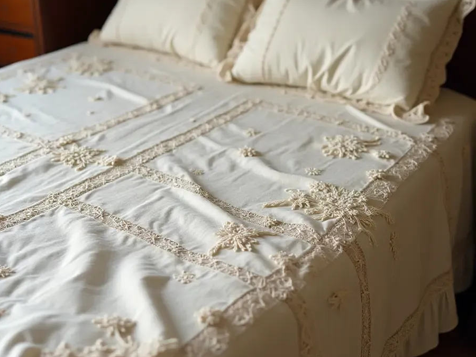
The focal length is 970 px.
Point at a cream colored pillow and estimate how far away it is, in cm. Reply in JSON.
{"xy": [346, 46], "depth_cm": 306.6}
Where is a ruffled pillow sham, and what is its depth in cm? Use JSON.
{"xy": [182, 8], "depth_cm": 345.1}
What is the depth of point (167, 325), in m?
2.165
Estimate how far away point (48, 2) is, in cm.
377.2
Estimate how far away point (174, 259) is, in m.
2.370
